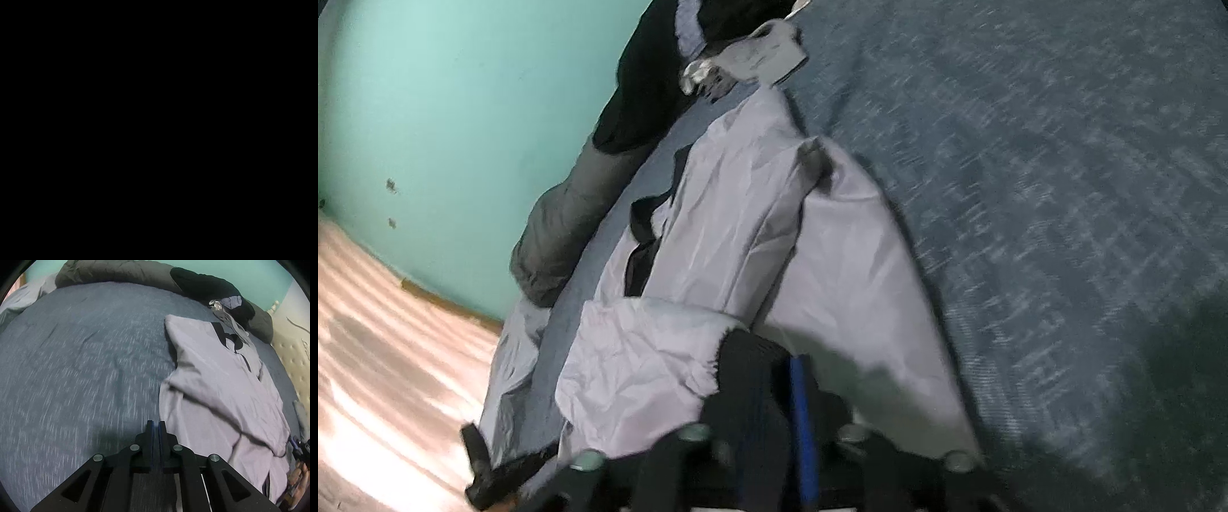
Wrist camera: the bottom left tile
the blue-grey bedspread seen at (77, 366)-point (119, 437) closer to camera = Point (119, 437)
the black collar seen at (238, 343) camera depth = 0.332 meters
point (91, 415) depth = 0.122 meters
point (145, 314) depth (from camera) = 0.275 meters
